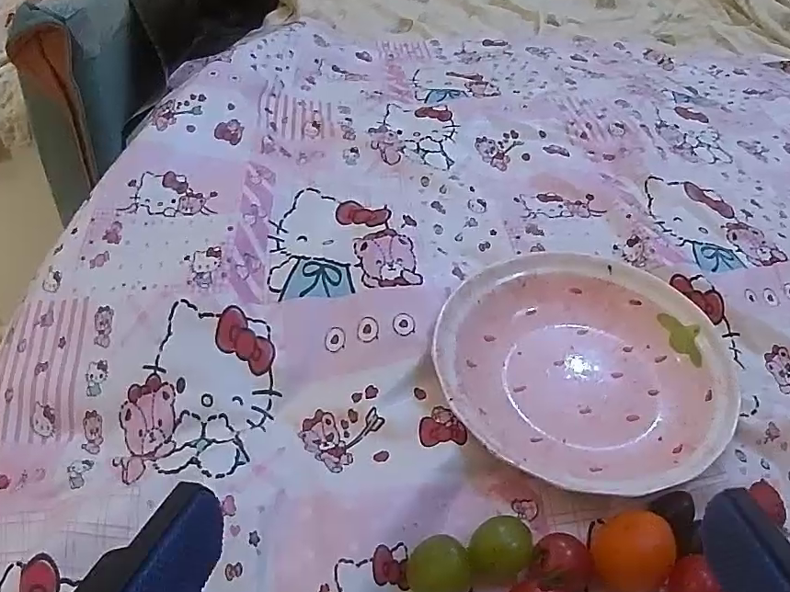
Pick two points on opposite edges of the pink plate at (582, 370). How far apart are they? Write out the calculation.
True size ≈ 19.7 cm
Opposite edges: (446, 302), (728, 443)
Apparent size = sqrt((728 - 446)^2 + (443 - 302)^2) = 315 px
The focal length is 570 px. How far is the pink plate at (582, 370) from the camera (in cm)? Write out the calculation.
Depth = focal length * true size / apparent size = 570 * 19.7 / 315 = 35.6 cm
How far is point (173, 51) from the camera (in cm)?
61.1
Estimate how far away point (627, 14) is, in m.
1.064
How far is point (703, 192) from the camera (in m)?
0.502
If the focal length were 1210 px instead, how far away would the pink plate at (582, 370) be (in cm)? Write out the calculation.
Depth = focal length * true size / apparent size = 1210 * 19.7 / 315 = 75.7 cm
